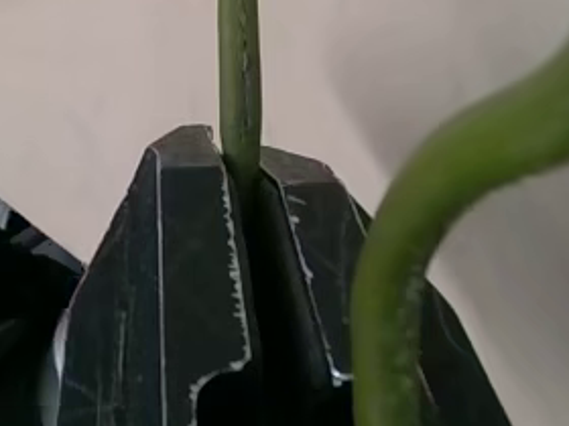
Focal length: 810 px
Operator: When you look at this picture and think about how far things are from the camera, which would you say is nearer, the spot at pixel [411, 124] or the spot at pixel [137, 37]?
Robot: The spot at pixel [411, 124].
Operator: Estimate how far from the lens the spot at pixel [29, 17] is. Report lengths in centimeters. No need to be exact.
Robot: Somewhere near 17 centimeters.
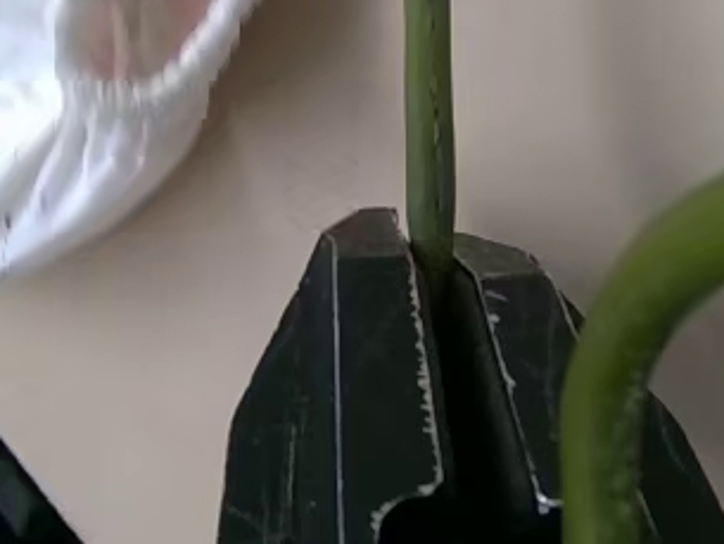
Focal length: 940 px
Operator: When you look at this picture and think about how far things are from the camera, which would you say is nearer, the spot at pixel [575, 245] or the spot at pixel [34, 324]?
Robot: The spot at pixel [575, 245].
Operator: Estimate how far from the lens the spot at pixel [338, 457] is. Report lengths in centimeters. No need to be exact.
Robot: Somewhere near 6 centimeters.
